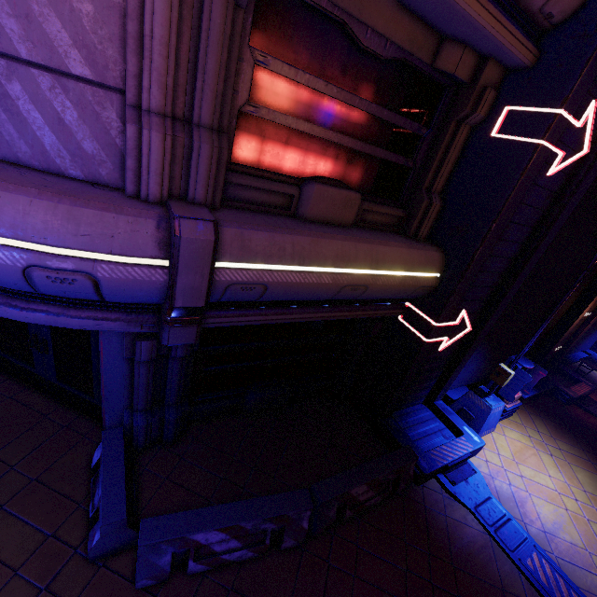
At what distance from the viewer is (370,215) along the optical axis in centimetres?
562

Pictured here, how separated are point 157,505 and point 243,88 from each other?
6384 millimetres

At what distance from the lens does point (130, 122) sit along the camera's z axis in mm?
3107

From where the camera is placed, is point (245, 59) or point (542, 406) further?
point (542, 406)

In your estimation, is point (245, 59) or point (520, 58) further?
point (520, 58)

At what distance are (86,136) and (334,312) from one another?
14.1 ft

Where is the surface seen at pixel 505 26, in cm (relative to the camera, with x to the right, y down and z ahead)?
(279, -367, 403)

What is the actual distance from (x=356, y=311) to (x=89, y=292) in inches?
170

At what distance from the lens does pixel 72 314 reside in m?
3.61

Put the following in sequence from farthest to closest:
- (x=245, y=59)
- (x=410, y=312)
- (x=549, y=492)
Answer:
(x=549, y=492), (x=410, y=312), (x=245, y=59)

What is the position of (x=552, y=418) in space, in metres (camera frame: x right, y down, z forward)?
(8.69, 4.10, 10.20)

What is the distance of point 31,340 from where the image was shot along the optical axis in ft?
18.1

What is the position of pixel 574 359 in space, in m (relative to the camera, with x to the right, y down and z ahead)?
(13.84, 3.07, 14.98)

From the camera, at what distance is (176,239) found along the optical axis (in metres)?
3.12

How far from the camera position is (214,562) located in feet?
14.2

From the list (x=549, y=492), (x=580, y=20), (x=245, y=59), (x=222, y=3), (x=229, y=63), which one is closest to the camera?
(x=222, y=3)

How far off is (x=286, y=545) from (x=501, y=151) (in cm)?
740

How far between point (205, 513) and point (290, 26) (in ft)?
21.6

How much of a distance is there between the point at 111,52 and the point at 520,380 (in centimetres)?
1100

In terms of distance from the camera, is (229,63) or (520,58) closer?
(229,63)

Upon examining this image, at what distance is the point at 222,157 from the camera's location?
12.1 ft

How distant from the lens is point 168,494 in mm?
5113

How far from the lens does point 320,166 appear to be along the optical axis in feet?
16.0
